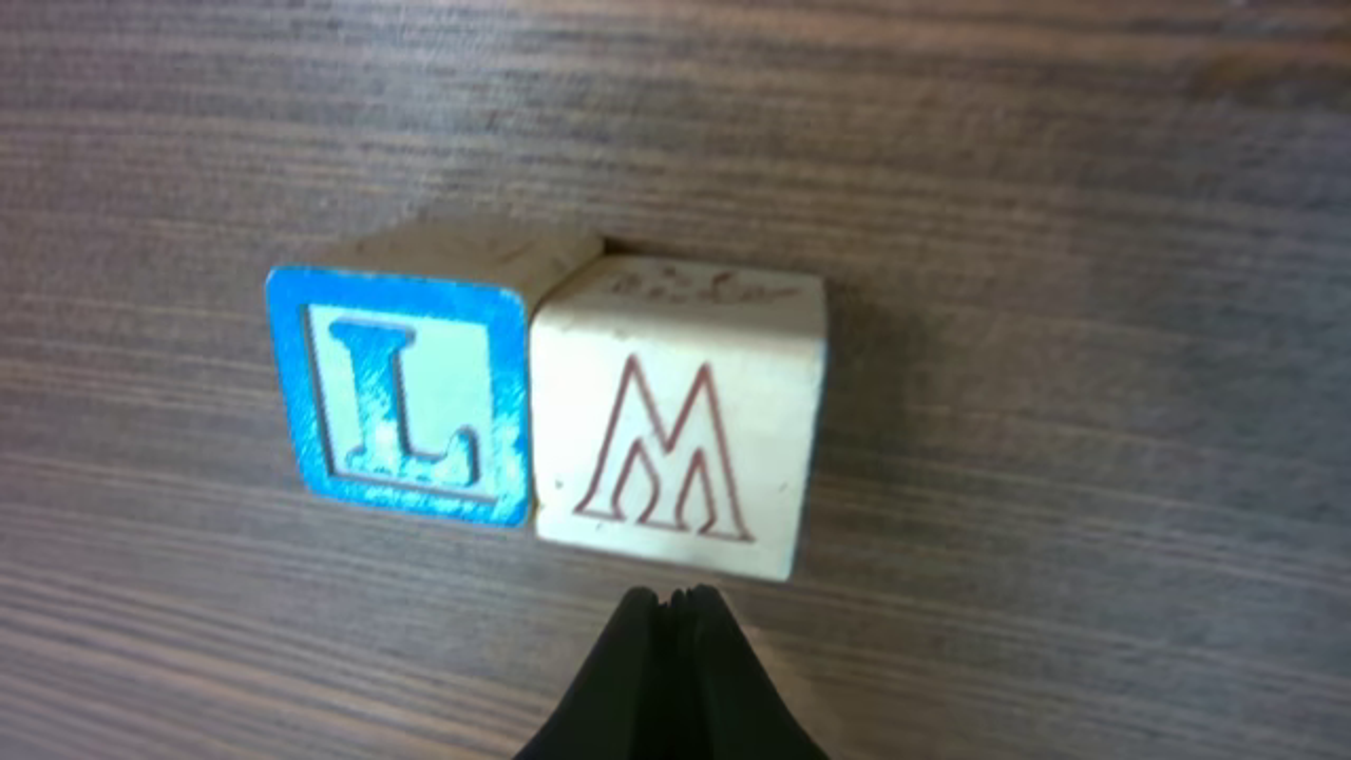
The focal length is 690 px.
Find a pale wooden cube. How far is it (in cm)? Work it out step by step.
Position in the image: (678, 345)
Edges: (532, 390), (814, 431)
Apparent span = √((814 − 532)² + (431 − 390)²) = 285 px
Real span ≈ 3.0 cm
Depth = focal length × real span / apparent span = 690 × 3.0 / 285 = 7.3 cm
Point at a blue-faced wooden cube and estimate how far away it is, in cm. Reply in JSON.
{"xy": [402, 317], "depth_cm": 7.3}
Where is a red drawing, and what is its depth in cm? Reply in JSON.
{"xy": [663, 516], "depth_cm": 7.6}
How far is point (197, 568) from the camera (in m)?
0.143
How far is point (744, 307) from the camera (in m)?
0.075
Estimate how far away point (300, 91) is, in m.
0.097
